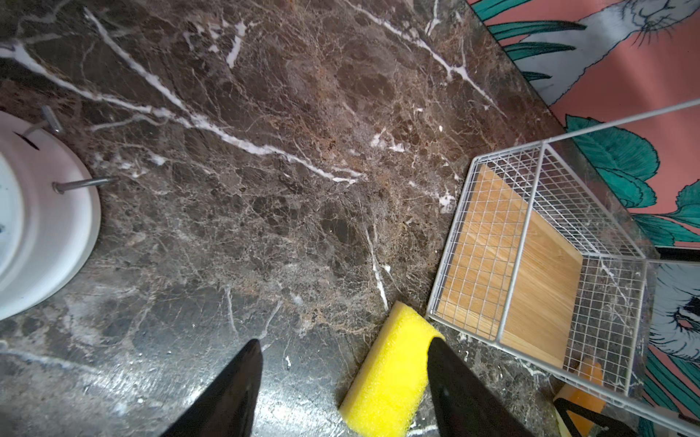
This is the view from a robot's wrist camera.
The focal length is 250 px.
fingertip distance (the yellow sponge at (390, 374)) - 0.183 metres.
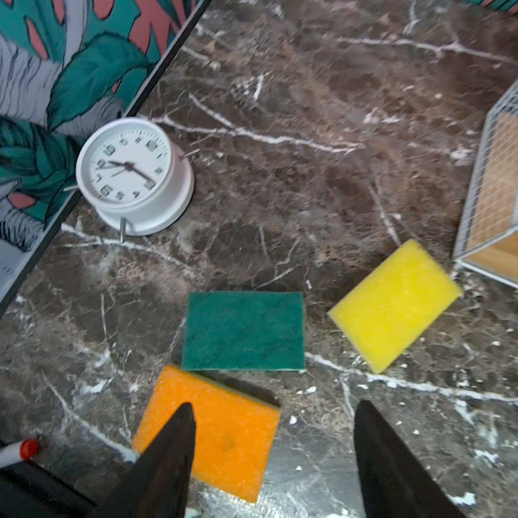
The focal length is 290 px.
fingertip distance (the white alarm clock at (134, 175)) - 0.283 metres.
